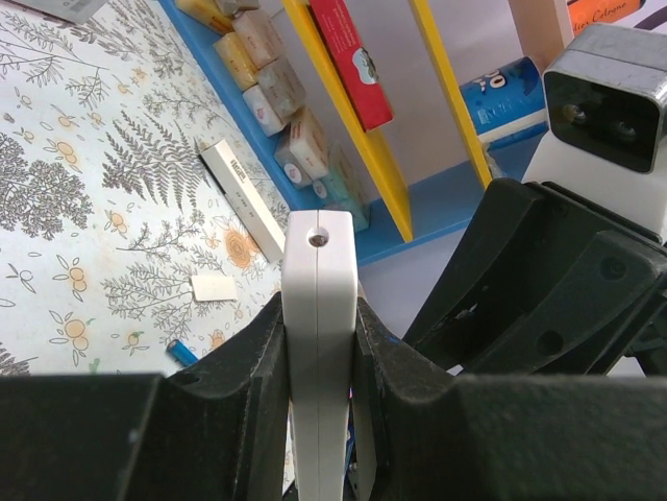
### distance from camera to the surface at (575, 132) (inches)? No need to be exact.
6

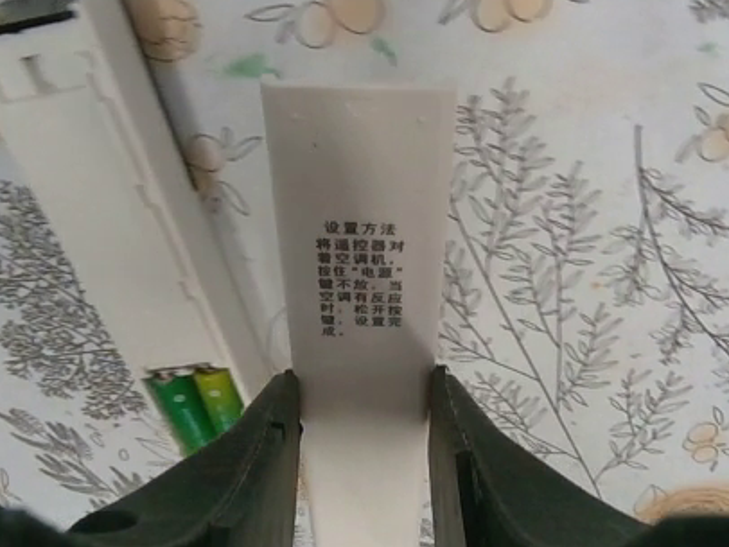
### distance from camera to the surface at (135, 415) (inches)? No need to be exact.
9

